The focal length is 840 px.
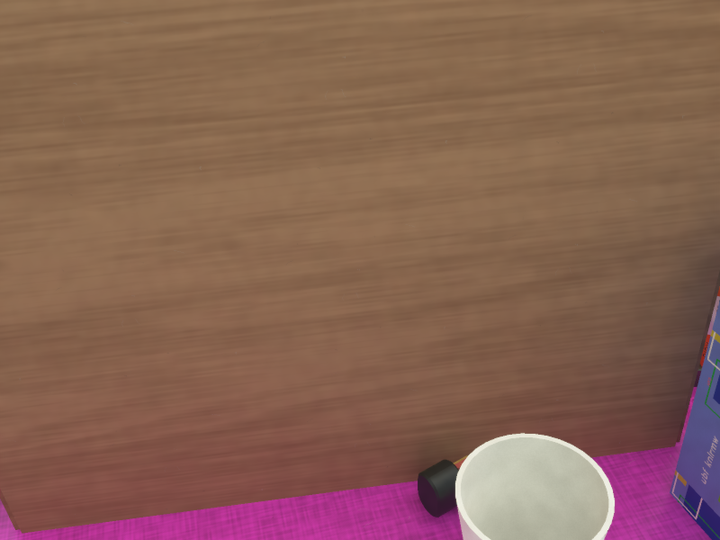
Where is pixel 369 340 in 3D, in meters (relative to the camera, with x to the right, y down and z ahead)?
(0.006, 0.043, 0.512)

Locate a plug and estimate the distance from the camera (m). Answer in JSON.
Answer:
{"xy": [439, 487], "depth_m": 0.550}

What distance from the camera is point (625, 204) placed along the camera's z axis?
1.557 feet

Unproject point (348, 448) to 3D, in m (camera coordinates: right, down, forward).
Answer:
(-0.008, 0.121, 0.567)

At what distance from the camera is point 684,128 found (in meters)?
0.450

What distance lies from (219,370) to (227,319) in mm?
41

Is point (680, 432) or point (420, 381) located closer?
point (420, 381)

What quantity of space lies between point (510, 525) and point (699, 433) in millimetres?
132

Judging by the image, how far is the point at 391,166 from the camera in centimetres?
44.2

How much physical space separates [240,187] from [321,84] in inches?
2.79

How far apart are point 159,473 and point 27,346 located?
0.133 metres

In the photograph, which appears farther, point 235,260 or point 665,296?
point 665,296

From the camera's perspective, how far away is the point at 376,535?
22.10 inches

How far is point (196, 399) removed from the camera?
20.60 inches

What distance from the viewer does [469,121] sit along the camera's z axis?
0.431 m

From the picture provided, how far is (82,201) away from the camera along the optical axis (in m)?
0.432

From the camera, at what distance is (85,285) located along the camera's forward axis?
46.3cm

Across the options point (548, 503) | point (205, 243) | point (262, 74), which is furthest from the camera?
point (548, 503)
